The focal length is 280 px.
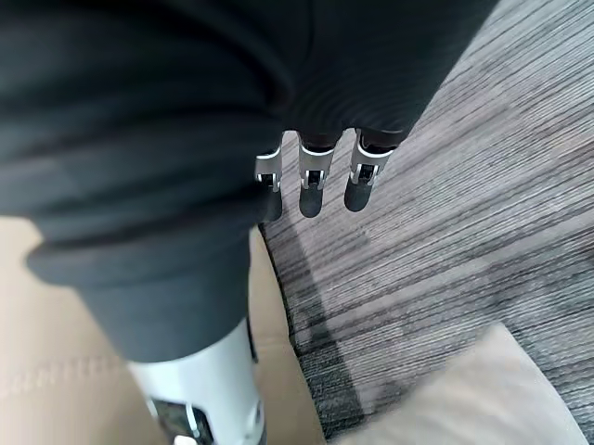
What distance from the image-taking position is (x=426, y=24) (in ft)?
0.180

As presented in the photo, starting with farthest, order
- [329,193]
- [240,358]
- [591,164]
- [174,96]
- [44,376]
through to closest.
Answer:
[329,193] → [591,164] → [44,376] → [240,358] → [174,96]

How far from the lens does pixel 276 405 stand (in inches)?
11.69

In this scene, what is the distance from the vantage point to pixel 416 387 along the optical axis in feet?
1.122

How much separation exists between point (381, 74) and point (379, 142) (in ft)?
0.195

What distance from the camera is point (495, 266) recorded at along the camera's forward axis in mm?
318

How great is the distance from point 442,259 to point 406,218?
6.9 cm

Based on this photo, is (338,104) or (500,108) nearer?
(338,104)

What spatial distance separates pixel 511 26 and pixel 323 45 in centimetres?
45.5

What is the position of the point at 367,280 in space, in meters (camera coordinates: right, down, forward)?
(0.110, 0.065, 0.398)

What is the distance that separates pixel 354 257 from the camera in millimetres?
413

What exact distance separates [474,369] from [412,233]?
6.58 inches

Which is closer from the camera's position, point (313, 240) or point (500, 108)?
point (500, 108)

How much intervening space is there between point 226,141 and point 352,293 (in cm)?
38.4

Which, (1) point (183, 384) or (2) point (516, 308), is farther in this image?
(2) point (516, 308)

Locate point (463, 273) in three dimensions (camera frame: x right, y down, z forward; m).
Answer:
(0.207, 0.047, 0.334)

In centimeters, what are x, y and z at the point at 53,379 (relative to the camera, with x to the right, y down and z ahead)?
(-15.3, 9.4, 18.0)

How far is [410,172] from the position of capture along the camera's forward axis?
0.388 m

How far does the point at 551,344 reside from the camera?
0.281 meters

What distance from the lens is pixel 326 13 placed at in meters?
0.051

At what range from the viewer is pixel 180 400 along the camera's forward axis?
63 millimetres

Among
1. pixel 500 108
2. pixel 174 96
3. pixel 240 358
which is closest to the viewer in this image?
pixel 174 96

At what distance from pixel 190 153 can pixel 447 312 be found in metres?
0.371
